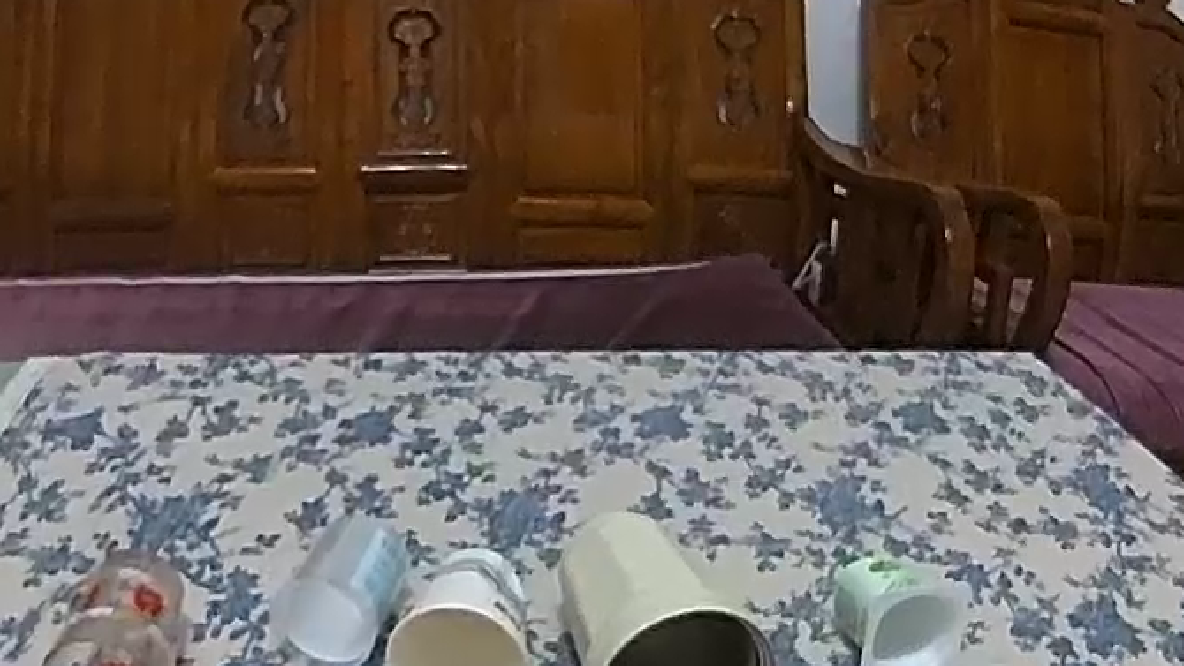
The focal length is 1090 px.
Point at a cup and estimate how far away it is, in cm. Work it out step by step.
Location: (460, 663)
Opposite edges: (389, 637), (525, 637)
Apparent size = 525 - 389 = 136 px
Real size: about 6.7 cm
Depth = focal length * real size / apparent size = 1090 * 6.7 / 136 = 53.7 cm
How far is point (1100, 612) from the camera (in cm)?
61.6
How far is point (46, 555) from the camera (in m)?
0.66
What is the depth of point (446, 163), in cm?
159.6
